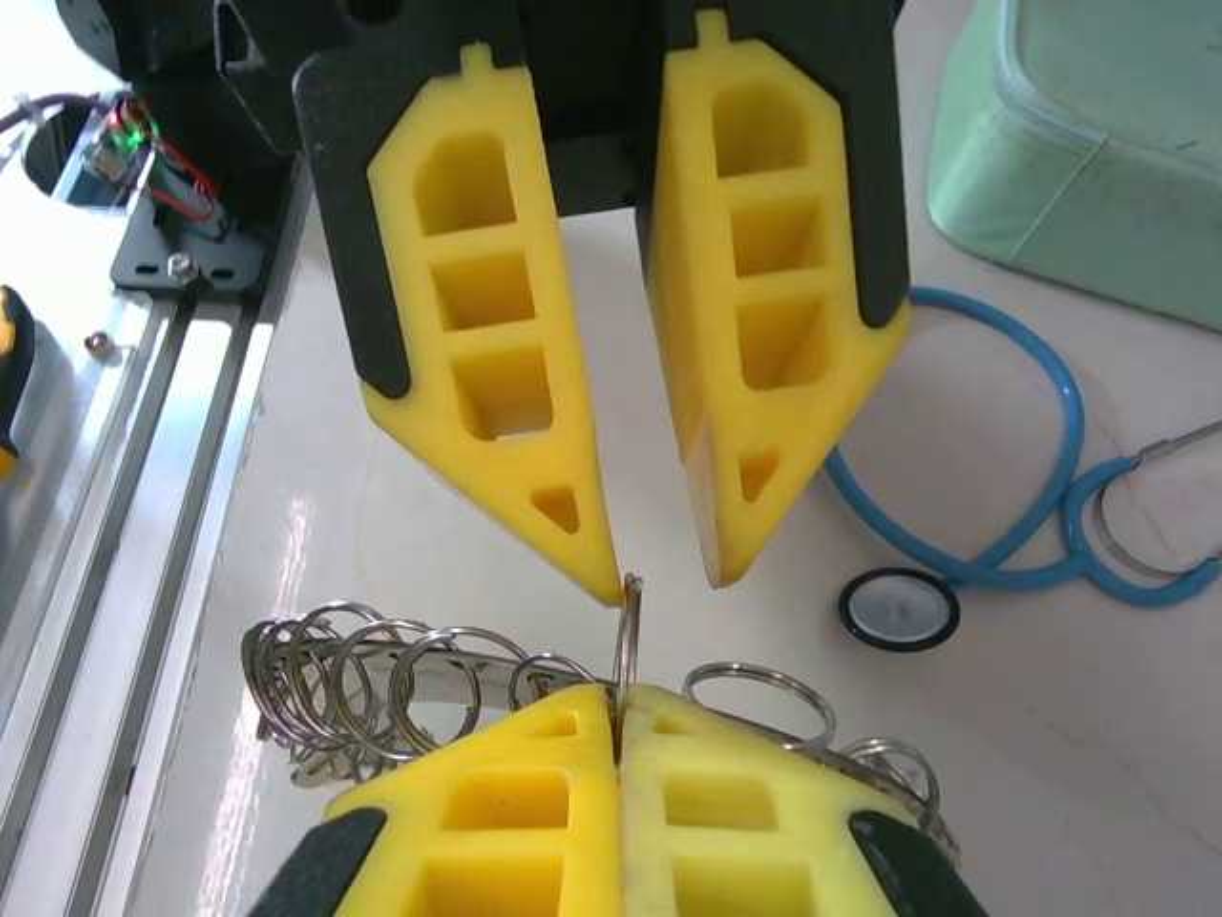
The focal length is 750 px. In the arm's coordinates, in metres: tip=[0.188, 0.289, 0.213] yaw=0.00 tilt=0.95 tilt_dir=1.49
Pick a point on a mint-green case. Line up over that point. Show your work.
Mint-green case: at (1075, 163)
Where the gripper would land: (550, 803)
Gap right in the picture ≈ 0.233 m
Gap up in the picture ≈ 0.273 m
Picture right, in the arm's axes = (cos(yaw), sin(yaw)) = (cos(0.00), sin(0.00)) = (1.000, 0.000)
Picture up, in the arm's axes = (-sin(yaw), cos(yaw)) = (0.000, 1.000)
Move = gap right * picture right + gap up * picture up = 0.233 * (1.000, 0.000) + 0.273 * (0.000, 1.000) = (0.233, 0.273) m
New position = tip + move = (0.188, 0.289) + (0.233, 0.273) = (0.421, 0.562) m
Length of the move = sqrt(0.233^2 + 0.273^2) = 0.359 m
Lined up to begin with (within 0.02 m)? 0.359 >= 0.02, so no
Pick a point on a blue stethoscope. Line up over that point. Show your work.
Blue stethoscope: at (1066, 491)
Where the gripper would land: (550, 803)
Gap right in the picture ≈ 0.233 m
Gap up in the picture ≈ 0.134 m
Picture right, in the arm's axes = (cos(yaw), sin(yaw)) = (cos(0.00), sin(0.00)) = (1.000, 0.000)
Picture up, in the arm's axes = (-sin(yaw), cos(yaw)) = (0.000, 1.000)
Move = gap right * picture right + gap up * picture up = 0.233 * (1.000, 0.000) + 0.134 * (0.000, 1.000) = (0.233, 0.134) m
New position = tip + move = (0.188, 0.289) + (0.233, 0.134) = (0.421, 0.423) m
Length of the move = sqrt(0.233^2 + 0.134^2) = 0.269 m
Lined up to begin with (within 0.02 m)? 0.269 >= 0.02, so no
